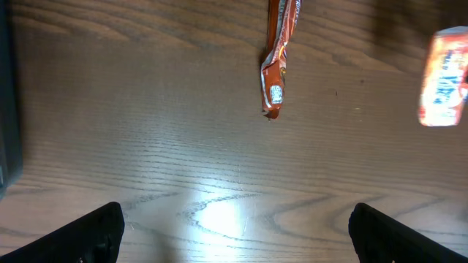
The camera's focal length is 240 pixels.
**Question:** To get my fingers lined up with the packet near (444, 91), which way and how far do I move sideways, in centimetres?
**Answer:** right 16.9 cm

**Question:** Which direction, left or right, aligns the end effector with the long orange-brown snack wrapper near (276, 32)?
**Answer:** right

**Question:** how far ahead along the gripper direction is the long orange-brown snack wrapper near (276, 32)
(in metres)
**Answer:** 0.206 m

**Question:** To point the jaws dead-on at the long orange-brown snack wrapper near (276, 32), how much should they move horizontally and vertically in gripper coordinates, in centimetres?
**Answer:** right 4.4 cm, up 5.6 cm

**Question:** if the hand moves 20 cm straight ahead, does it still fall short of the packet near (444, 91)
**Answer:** nope

